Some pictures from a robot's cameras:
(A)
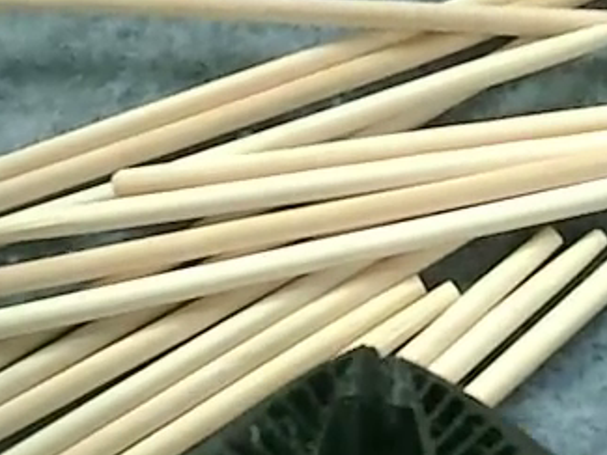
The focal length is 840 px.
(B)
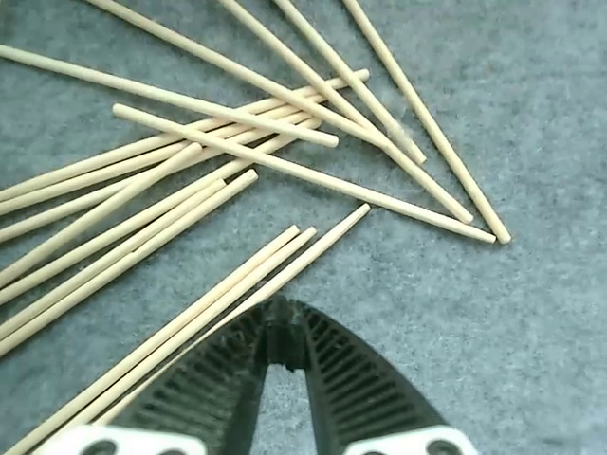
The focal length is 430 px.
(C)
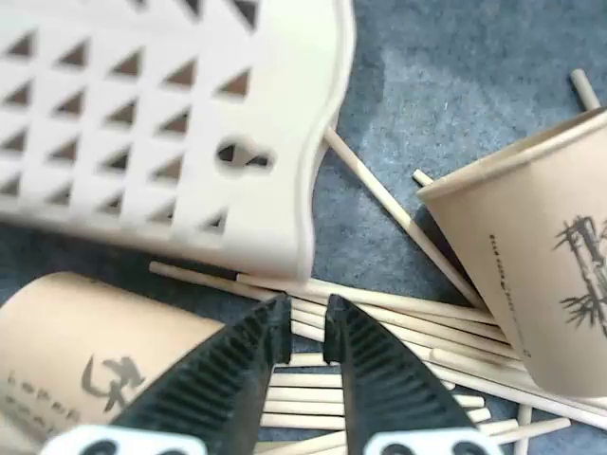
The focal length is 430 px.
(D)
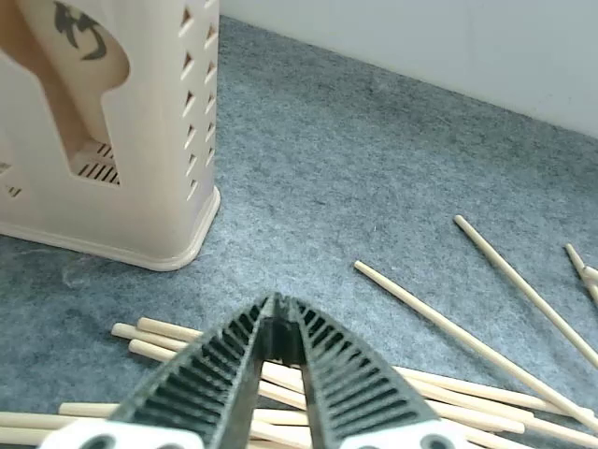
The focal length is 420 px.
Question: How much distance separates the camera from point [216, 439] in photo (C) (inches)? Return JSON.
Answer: {"estimate_in": 3.1}

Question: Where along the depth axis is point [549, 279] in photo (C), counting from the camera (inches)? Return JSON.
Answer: {"estimate_in": 5.5}

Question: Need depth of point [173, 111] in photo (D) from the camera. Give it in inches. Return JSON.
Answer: {"estimate_in": 6.3}

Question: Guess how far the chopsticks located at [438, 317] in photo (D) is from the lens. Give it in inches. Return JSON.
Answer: {"estimate_in": 9.0}

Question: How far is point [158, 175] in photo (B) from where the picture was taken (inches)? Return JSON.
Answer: {"estimate_in": 8.0}

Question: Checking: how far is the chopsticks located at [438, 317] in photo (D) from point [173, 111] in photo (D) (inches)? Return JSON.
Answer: {"estimate_in": 6.6}

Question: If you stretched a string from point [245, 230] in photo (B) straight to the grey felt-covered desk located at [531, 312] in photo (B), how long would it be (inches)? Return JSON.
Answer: {"estimate_in": 5.6}

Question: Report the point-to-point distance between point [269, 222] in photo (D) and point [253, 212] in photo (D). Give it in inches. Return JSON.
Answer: {"estimate_in": 0.5}

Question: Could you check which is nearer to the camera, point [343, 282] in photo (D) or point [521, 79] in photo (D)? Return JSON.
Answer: {"estimate": "point [343, 282] in photo (D)"}

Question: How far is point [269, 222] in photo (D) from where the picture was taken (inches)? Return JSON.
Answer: {"estimate_in": 10.2}

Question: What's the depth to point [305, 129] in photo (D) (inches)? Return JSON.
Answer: {"estimate_in": 13.1}

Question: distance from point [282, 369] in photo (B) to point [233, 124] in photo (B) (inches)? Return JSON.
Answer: {"estimate_in": 4.7}

